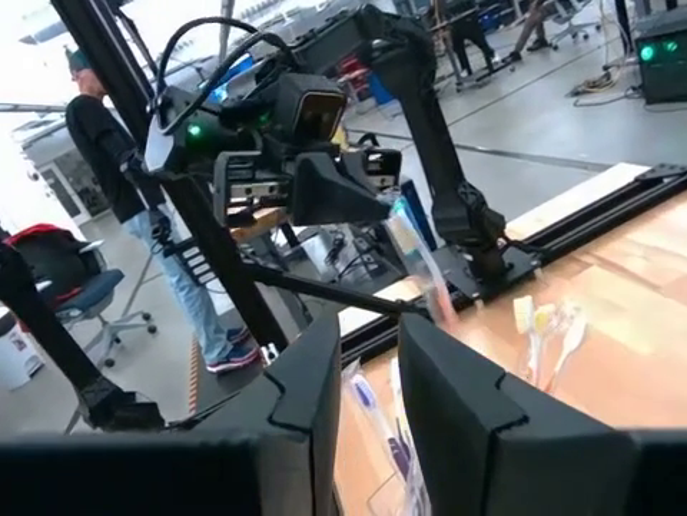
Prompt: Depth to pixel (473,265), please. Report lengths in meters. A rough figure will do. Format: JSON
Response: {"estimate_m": 0.8}

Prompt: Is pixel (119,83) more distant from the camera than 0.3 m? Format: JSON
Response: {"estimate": true}

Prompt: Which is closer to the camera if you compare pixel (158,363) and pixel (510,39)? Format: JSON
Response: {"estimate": "pixel (158,363)"}

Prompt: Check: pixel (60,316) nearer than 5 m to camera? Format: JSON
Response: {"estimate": true}

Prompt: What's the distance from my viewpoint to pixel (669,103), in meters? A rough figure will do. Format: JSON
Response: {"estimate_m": 3.3}

